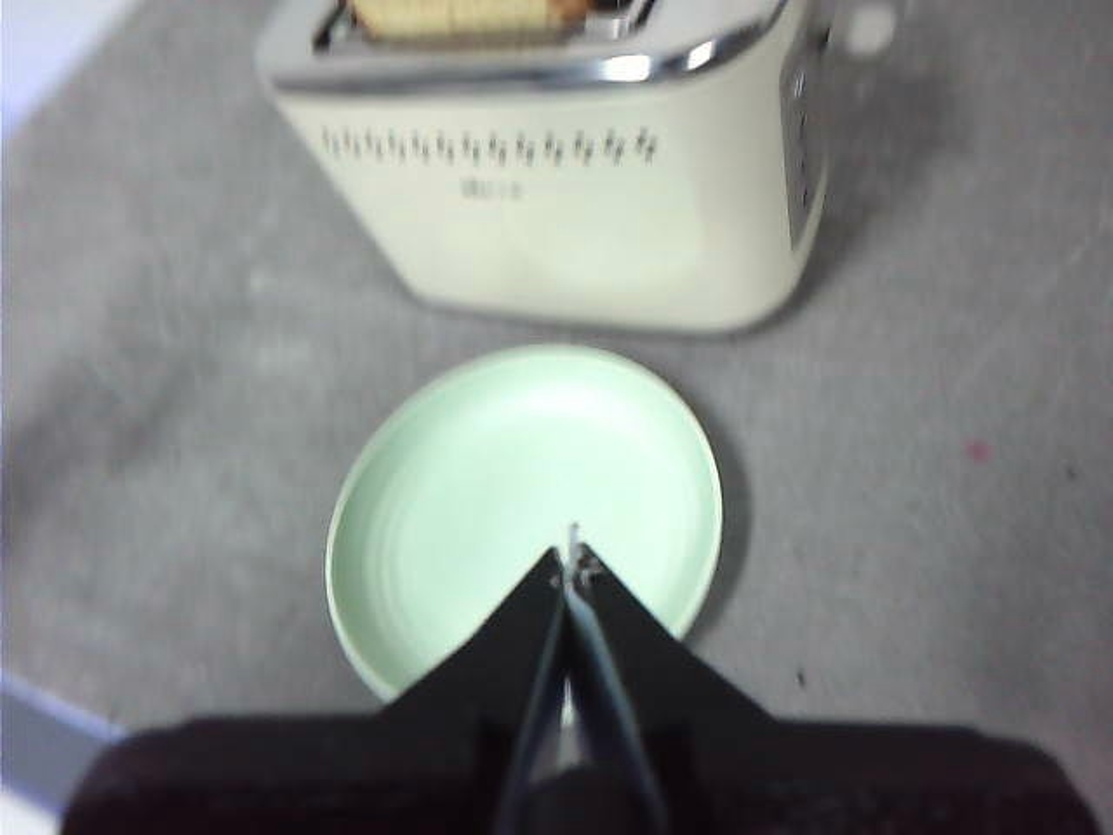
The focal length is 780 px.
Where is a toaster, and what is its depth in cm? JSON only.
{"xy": [616, 169], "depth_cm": 32.9}
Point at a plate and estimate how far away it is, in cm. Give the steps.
Location: (534, 442)
Opposite edges: (327, 551), (715, 467)
Size in pixels = √((715 − 327)² + (551 − 467)²) = 397 px
Physical size ≈ 20.0 cm
Distance from the camera = focal length × physical size / size in pixels = 780 × 20.0 / 397 = 39.3 cm
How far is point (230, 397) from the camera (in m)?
0.514
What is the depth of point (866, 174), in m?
0.464
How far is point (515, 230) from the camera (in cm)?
38.6
